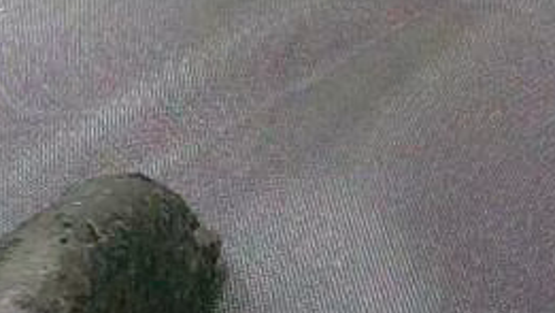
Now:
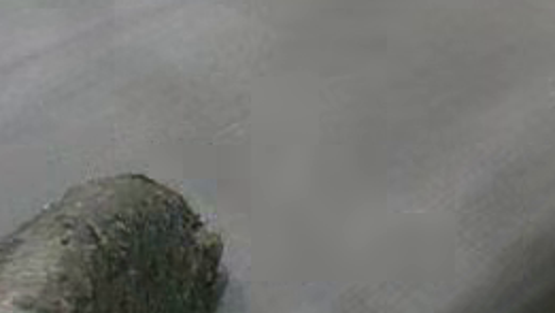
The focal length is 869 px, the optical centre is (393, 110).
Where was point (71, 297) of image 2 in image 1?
on the gripper
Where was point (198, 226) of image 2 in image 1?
on the gripper
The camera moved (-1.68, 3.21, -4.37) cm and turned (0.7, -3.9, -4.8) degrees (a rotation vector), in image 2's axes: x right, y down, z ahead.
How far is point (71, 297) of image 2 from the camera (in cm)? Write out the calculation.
Match in image 1: it moves with the camera, so can't triangulate
Depth by eye: about 7.1 cm
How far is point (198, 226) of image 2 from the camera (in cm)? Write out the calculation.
Match in image 1: it moves with the camera, so can't triangulate
Depth by eye: about 9.9 cm
